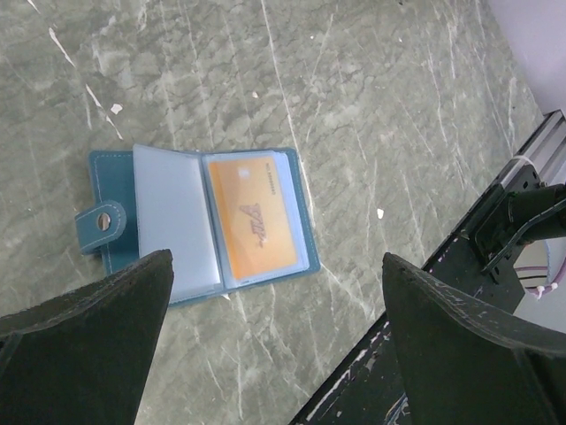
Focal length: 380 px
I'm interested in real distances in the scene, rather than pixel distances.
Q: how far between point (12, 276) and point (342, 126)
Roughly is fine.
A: 11 inches
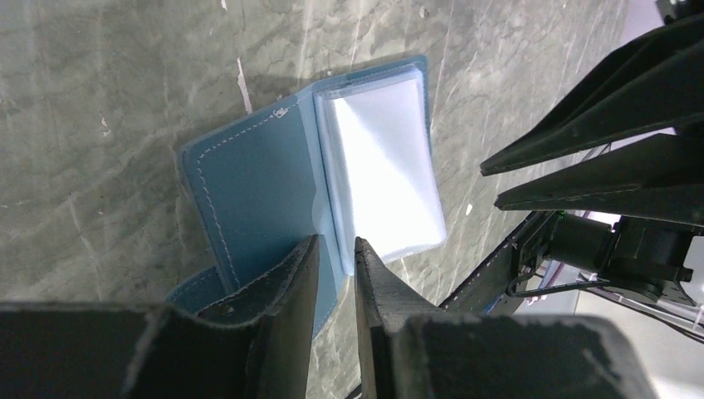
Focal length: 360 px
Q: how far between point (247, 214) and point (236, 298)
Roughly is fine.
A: 2 inches
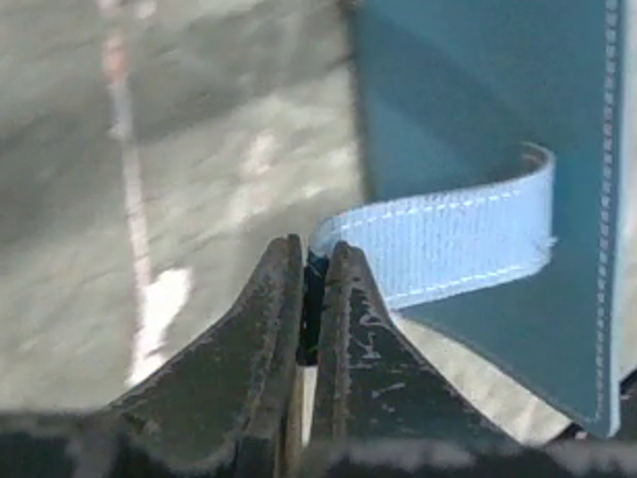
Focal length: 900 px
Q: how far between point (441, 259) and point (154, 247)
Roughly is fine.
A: 3 inches
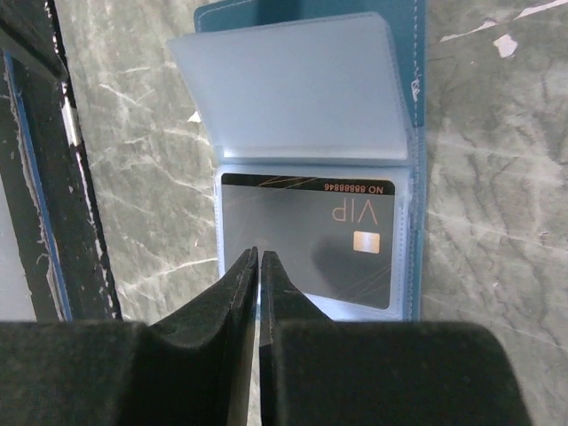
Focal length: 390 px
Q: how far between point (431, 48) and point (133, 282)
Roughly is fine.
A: 9 inches
